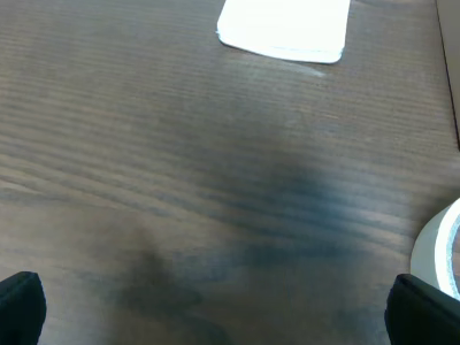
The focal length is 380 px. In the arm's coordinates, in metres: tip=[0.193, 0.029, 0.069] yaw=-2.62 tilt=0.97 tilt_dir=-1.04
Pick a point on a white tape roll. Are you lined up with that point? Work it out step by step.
White tape roll: at (439, 245)
Where the gripper would land if it went straight down: (211, 327)
Offset right in the image ≈ 0.097 m
Offset up in the image ≈ 0.030 m
Image right, in the arm's axes = (cos(yaw), sin(yaw)) = (cos(-2.62), sin(-2.62)) = (-0.867, -0.498)
Image up, in the arm's axes = (-sin(yaw), cos(yaw)) = (0.498, -0.867)
Move = offset right × image right + offset up × image up = 0.097 × (-0.867, -0.498) + 0.030 × (0.498, -0.867) = (-0.069, -0.074) m
Target = tip + move = (0.193, 0.029) + (-0.069, -0.074) = (0.124, -0.045) m
Distance to move = √((-0.069)² + (-0.074)²) = 0.101 m
Lined up (within 0.02 m)? 0.101 ≥ 0.02, so no
